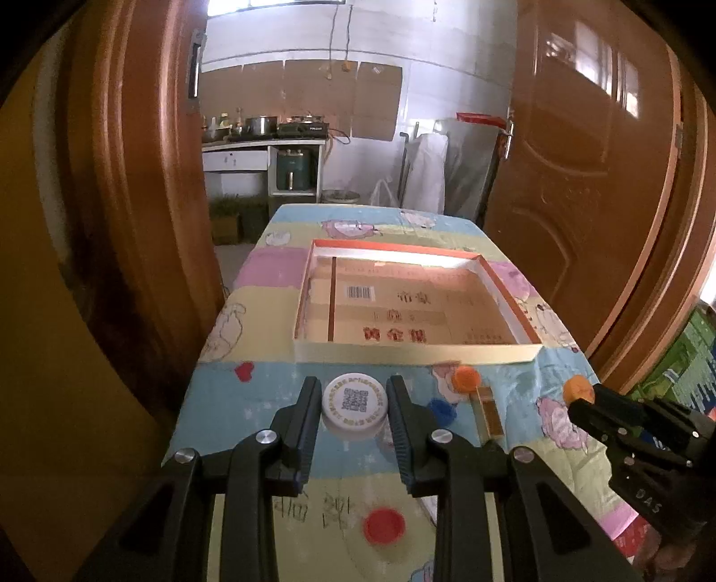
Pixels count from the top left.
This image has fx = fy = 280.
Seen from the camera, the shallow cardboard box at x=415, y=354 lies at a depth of 10.9in.
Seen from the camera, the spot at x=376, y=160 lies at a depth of 75.2in.
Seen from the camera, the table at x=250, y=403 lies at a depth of 9.2in.
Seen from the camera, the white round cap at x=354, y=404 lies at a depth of 4.5in.
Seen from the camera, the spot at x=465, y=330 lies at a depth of 13.3in.
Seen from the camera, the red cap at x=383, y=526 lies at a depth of 6.1in.
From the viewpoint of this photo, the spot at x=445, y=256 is 17.8in away.
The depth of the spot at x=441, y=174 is 53.4in.
